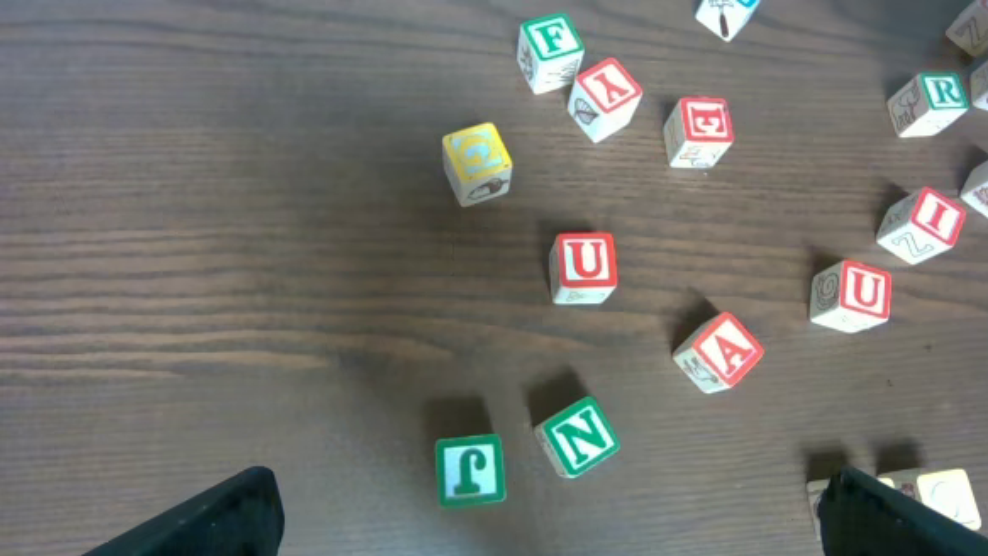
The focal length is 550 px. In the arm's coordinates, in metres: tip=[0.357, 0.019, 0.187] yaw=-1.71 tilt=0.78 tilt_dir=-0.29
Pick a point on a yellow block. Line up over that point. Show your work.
Yellow block: at (477, 151)
Where the gripper would land: (489, 491)
Offset right in the picture ≈ -0.014 m
Offset up in the picture ≈ 0.173 m
Picture right, in the arm's axes = (cos(yaw), sin(yaw)) = (cos(-1.71), sin(-1.71)) = (-0.139, -0.990)
Picture up, in the arm's axes = (-sin(yaw), cos(yaw)) = (0.990, -0.139)
Move = offset right × picture right + offset up × picture up = -0.014 × (-0.139, -0.990) + 0.173 × (0.990, -0.139) = (0.173, -0.010) m
Target = tip + move = (0.357, 0.019) + (0.173, -0.010) = (0.530, 0.009) m
Distance to move = √(0.173² + (-0.010)²) = 0.173 m
Lined up before moving (within 0.02 m)? 0.173 ≥ 0.02, so no
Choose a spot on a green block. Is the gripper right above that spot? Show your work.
Green block: at (468, 455)
Where the gripper would land: (489, 491)
Offset right in the picture ≈ -0.010 m
Offset up in the picture ≈ 0.016 m
Picture right, in the arm's axes = (cos(yaw), sin(yaw)) = (cos(-1.71), sin(-1.71)) = (-0.139, -0.990)
Picture up, in the arm's axes = (-sin(yaw), cos(yaw)) = (0.990, -0.139)
Move = offset right × picture right + offset up × picture up = -0.010 × (-0.139, -0.990) + 0.016 × (0.990, -0.139) = (0.017, 0.008) m
Target = tip + move = (0.357, 0.019) + (0.017, 0.008) = (0.374, 0.027) m
Distance to move = √(0.017² + 0.008²) = 0.019 m
Lined up (within 0.02 m)? 0.019 < 0.02, so yes
